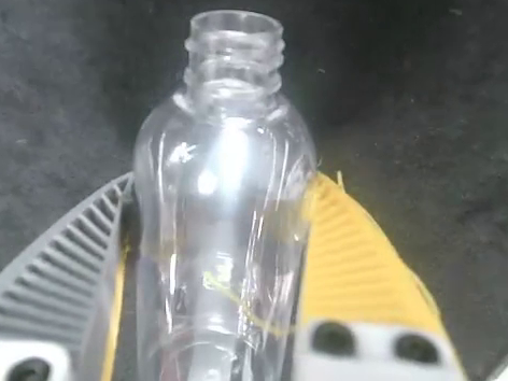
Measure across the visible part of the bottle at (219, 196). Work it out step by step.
Actual span ≈ 3.8 cm
Edge pixels: (137, 196), (302, 196)
Apparent span = 302 - 137 = 165 px
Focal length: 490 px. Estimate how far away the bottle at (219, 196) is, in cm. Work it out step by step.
Depth = focal length × actual span / apparent span = 490 × 3.8 / 165 = 11.3 cm
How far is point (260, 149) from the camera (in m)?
0.106
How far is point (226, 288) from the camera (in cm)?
10.6
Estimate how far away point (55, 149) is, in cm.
12.8
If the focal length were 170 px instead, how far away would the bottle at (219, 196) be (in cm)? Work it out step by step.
Depth = focal length × actual span / apparent span = 170 × 3.8 / 165 = 3.9 cm
